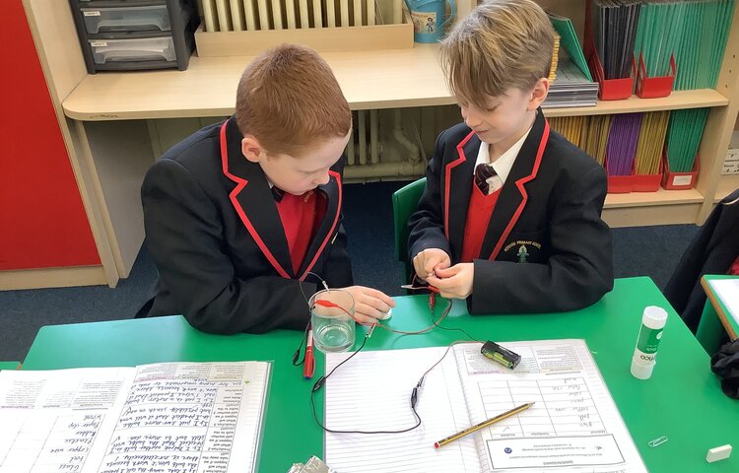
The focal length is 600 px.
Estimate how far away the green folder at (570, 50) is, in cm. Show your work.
Edges: (562, 17), (586, 79)
Actual span parallel to the image plane ≈ 25.0 cm
Apparent span = √((586 - 562)² + (79 - 17)²) = 66 px
Depth = focal length · actual span / apparent span = 600 · 25.0 / 66 = 227.3 cm
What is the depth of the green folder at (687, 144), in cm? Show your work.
Edges: (690, 109), (678, 172)
Actual span parallel to the image plane ≈ 26.8 cm
Apparent span = √((690 - 678)² + (172 - 109)²) = 64 px
Depth = focal length · actual span / apparent span = 600 · 26.8 / 64 = 251.2 cm
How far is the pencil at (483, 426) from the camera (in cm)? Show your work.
Edges: (434, 446), (533, 403)
Actual span parallel to the image plane ≈ 16.5 cm
Apparent span = √((533 - 434)² + (446 - 403)²) = 108 px
Depth = focal length · actual span / apparent span = 600 · 16.5 / 108 = 91.7 cm
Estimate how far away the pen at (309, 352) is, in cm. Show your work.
Edges: (310, 325), (308, 379)
Actual span parallel to the image plane ≈ 9.3 cm
Apparent span = √((310 - 308)² + (379 - 325)²) = 54 px
Depth = focal length · actual span / apparent span = 600 · 9.3 / 54 = 103.3 cm
